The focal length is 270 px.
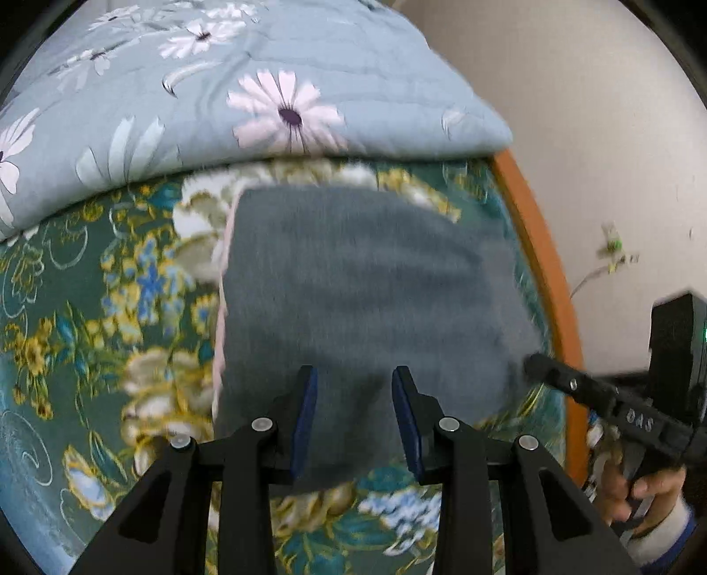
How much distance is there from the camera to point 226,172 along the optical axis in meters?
0.24

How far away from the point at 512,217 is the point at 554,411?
365 millimetres

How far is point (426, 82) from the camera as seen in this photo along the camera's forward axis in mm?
310

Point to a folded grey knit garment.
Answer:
(367, 301)

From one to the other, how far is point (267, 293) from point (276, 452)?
0.08m

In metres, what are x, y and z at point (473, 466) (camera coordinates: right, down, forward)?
(0.031, 0.043, 0.055)

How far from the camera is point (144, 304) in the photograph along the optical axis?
0.20 meters

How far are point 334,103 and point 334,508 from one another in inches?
16.94

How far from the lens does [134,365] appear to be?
18.4cm

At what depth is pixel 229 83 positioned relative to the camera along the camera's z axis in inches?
8.17

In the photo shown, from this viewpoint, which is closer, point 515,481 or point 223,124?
point 515,481

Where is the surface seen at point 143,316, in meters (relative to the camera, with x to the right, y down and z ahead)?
(-0.189, 0.015, 0.195)

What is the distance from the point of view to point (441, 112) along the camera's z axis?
0.30m

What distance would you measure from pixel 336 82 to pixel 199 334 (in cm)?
32.7

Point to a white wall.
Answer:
[597, 111]

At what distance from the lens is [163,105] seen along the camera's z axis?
0.18 meters

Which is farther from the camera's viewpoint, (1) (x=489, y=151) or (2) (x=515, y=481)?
(1) (x=489, y=151)

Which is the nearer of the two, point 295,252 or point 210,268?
point 295,252

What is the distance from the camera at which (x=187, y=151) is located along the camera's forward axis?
19.8 cm
